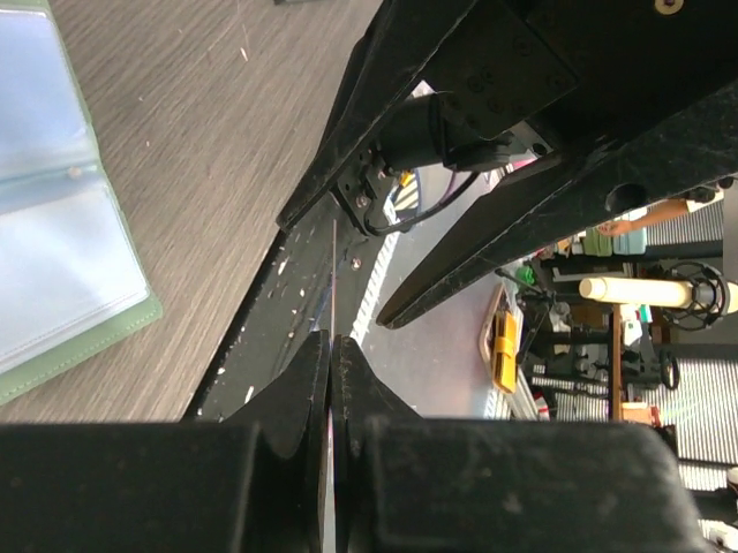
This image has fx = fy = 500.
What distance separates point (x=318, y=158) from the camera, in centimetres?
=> About 14.2 cm.
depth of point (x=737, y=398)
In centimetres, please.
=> About 331.2 cm.
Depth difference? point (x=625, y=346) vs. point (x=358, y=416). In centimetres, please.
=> About 297.0 cm.
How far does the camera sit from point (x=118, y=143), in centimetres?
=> About 24.5 cm.
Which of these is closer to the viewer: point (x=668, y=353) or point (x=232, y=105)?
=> Point (x=232, y=105).
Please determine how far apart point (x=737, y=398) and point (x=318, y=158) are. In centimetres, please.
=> About 403.5 cm.
